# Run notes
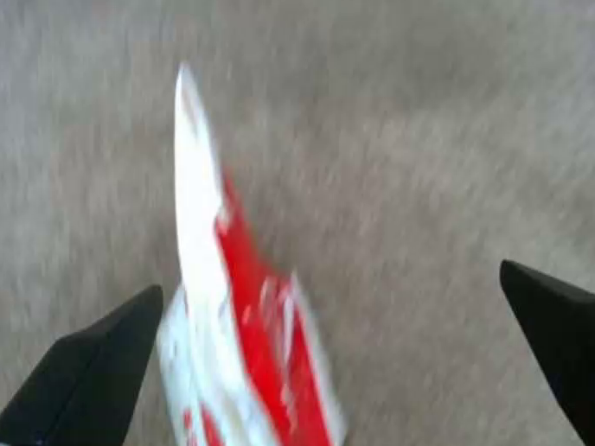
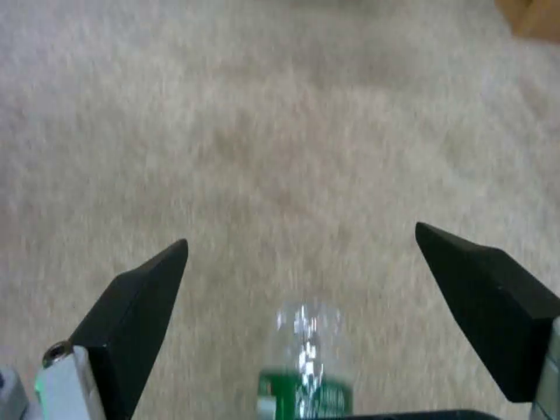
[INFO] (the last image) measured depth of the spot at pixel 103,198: 23.9 centimeters.
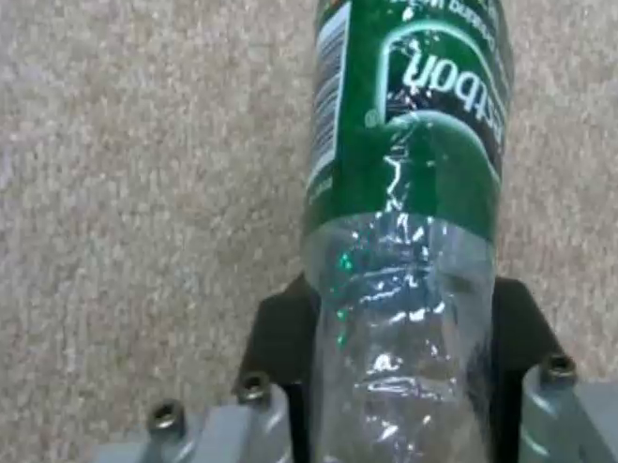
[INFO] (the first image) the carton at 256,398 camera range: 13.5 centimeters.
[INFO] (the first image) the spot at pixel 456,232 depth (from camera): 25.8 centimeters.
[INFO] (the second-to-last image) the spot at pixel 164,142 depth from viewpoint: 27.6 centimeters.
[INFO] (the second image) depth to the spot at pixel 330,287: 25.2 centimeters.
